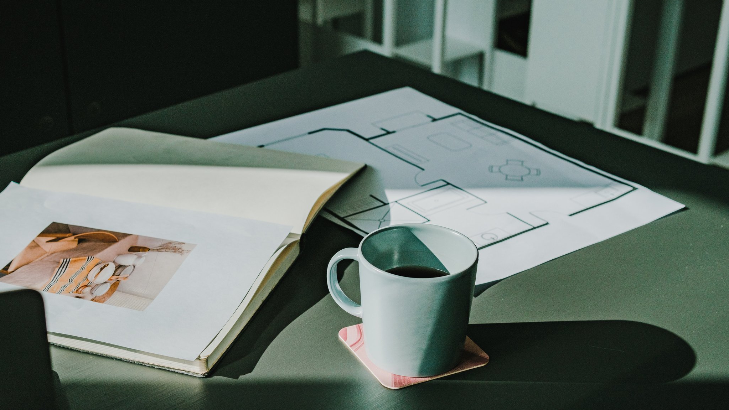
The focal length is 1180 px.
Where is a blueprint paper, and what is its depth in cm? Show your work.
Location: (463, 180)
Edge pixels: (213, 139), (682, 207)
Apparent size = √((682 - 213)² + (207 - 139)²) = 474 px
Actual size ≈ 43.2 cm
Distance from the camera = focal length · actual size / apparent size = 1180 · 43.2 / 474 = 107.5 cm
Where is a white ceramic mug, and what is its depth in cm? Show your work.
Location: (407, 302)
Edge pixels: (406, 225), (418, 375)
Apparent size = √((418 - 406)² + (375 - 225)²) = 150 px
Actual size ≈ 10.6 cm
Distance from the camera = focal length · actual size / apparent size = 1180 · 10.6 / 150 = 83.4 cm
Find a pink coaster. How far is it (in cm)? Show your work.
Location: (402, 380)
Edge pixels: (341, 339), (488, 362)
Apparent size = √((488 - 341)² + (362 - 339)²) = 149 px
Actual size ≈ 10.7 cm
Distance from the camera = focal length · actual size / apparent size = 1180 · 10.7 / 149 = 84.7 cm
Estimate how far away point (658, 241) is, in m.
0.975
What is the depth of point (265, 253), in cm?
94.1
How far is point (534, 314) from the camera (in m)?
0.895
